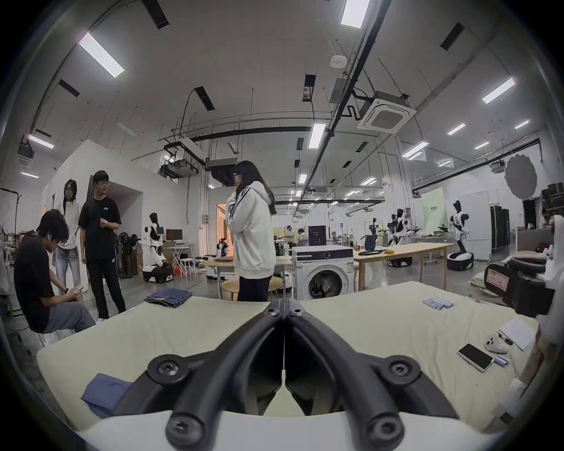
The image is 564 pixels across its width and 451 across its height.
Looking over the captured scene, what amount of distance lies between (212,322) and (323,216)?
28.195ft

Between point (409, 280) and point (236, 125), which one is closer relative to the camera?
point (409, 280)

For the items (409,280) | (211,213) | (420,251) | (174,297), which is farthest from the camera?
(211,213)

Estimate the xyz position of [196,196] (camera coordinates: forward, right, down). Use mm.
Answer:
(5882, -3312, -1144)

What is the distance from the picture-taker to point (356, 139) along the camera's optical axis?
22.502ft

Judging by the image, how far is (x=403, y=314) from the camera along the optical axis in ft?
2.07

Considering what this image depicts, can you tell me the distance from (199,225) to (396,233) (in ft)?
21.53

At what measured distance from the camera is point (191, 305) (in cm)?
87.7

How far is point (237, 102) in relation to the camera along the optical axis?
4423mm

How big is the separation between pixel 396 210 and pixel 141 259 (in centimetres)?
907.5

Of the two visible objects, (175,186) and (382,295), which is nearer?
(382,295)

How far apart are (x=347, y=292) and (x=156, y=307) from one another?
1.66 m

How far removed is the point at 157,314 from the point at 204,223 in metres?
6.07

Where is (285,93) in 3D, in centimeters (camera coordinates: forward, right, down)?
(421.0, 9.6, -417.3)

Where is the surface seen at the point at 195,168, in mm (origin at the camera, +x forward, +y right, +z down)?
(5465, -3228, -2149)

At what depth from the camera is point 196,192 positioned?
5.89m

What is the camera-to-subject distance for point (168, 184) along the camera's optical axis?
5.01 m

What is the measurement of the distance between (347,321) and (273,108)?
620.4 centimetres

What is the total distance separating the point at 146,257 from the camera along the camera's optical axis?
3834 millimetres

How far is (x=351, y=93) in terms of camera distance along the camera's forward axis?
2.43 m

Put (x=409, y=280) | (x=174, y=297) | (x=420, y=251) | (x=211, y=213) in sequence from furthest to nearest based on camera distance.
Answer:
(x=211, y=213), (x=409, y=280), (x=420, y=251), (x=174, y=297)

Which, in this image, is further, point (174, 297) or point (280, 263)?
point (280, 263)

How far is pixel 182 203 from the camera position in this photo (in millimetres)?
5773
